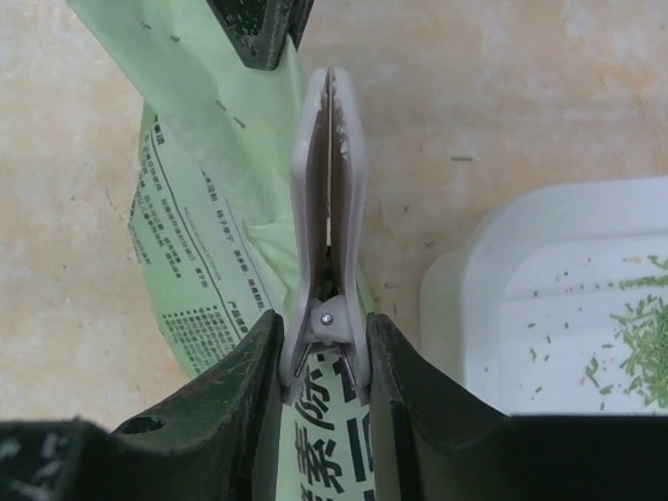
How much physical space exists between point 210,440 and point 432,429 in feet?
0.091

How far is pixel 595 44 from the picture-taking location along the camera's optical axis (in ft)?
1.172

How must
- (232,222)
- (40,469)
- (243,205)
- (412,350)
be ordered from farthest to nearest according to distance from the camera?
(232,222), (243,205), (412,350), (40,469)

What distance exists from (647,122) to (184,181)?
0.329 m

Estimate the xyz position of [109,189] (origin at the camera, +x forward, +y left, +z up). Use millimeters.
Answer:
(316, 134, 36)

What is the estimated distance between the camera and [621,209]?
0.665ft

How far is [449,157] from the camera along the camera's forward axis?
13.59 inches

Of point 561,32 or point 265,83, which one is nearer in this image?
point 265,83

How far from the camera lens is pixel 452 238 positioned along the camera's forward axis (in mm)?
348

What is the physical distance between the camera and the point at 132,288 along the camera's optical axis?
321mm

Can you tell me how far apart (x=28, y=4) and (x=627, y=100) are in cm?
38.9

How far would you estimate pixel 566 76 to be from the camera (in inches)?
13.97

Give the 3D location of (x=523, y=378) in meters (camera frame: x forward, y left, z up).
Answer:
(0.355, -0.129, -0.087)

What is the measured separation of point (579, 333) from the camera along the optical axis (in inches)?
14.14

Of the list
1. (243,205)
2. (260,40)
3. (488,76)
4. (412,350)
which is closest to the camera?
(412,350)

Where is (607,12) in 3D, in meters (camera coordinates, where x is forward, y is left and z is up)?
(0.358, -0.190, 0.165)

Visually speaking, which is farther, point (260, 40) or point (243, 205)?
point (243, 205)

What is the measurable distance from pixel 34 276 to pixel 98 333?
0.162 feet

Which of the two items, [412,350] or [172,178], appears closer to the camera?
[412,350]

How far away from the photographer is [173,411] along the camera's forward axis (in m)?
0.079

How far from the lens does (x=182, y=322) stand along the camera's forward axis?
0.783ft

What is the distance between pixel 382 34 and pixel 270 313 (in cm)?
25.4
